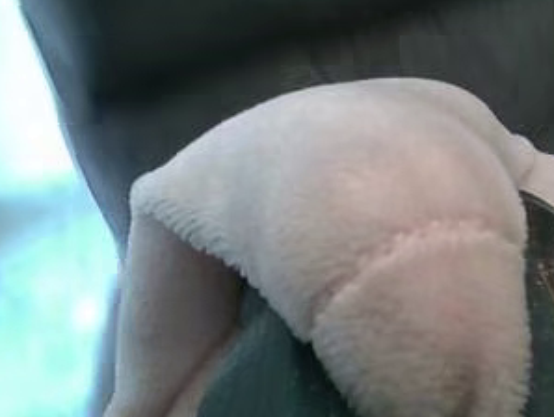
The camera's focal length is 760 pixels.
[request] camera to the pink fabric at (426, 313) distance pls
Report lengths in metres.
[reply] 0.055 metres
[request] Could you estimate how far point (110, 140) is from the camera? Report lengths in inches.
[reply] 34.1 inches
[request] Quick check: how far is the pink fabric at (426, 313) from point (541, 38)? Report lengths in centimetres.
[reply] 87.7 centimetres
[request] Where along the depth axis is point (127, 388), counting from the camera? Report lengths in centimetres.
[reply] 10.3 centimetres
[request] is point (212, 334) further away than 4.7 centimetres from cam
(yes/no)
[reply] yes
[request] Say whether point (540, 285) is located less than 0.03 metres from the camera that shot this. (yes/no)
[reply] no
